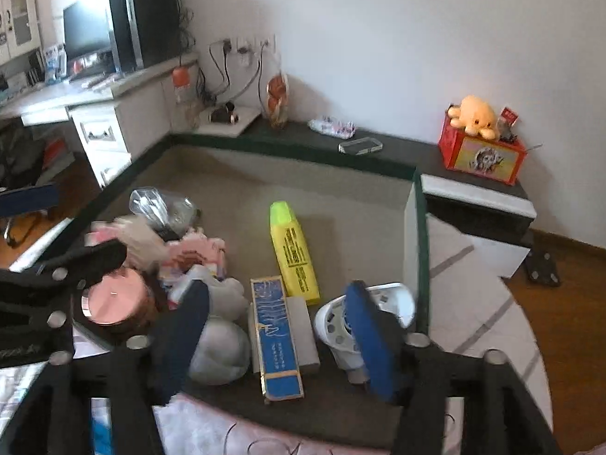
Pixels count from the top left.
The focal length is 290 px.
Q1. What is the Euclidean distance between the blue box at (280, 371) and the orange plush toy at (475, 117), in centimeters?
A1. Estimated: 100.6 cm.

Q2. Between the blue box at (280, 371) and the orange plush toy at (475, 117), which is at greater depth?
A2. The more distant is the orange plush toy.

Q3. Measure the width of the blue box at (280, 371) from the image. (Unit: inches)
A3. Looks like 0.8 in.

